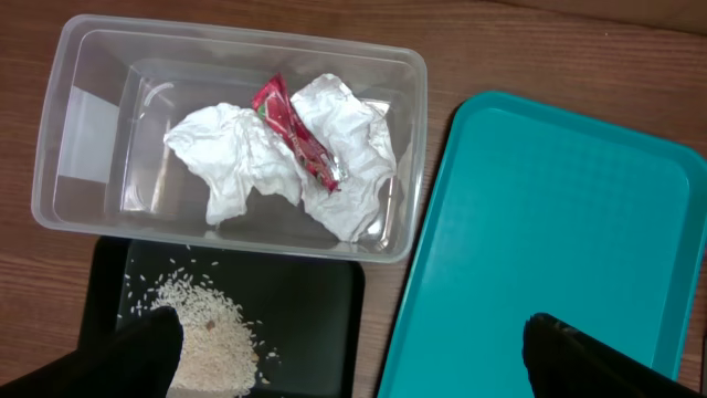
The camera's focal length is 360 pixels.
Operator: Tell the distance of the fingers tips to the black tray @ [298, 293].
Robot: Approx. 31.0cm
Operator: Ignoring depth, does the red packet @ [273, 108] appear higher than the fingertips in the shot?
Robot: Yes
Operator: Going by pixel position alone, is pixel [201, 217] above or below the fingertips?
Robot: Above
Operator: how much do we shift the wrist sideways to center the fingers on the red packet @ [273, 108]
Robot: 8.3cm to the left
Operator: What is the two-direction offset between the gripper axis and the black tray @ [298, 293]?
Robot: 6.1cm to the left and 19.2cm down
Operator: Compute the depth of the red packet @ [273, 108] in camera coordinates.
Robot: Approx. 36.5cm
